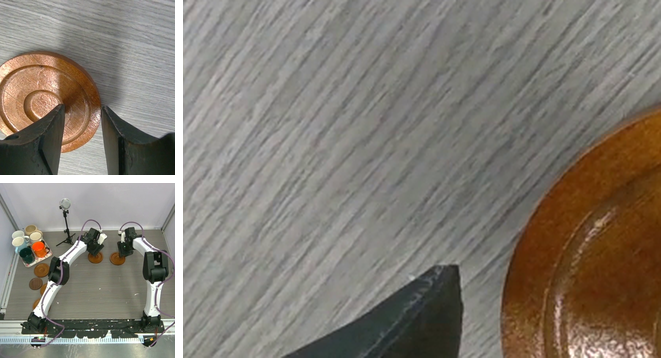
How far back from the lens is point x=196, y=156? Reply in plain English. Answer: 18.0 cm, roughly.
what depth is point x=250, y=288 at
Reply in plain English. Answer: It's roughly 18.5 cm from the lens.
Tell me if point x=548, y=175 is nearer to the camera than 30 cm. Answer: yes
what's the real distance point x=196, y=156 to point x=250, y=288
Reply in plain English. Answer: Estimated: 3.5 cm.
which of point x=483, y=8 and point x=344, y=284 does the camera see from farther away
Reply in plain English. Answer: Point x=344, y=284, by depth.
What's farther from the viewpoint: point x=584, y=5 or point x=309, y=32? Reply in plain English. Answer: Point x=309, y=32 lies farther out.
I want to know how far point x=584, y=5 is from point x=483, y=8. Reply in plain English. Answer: Just about 2.1 cm.
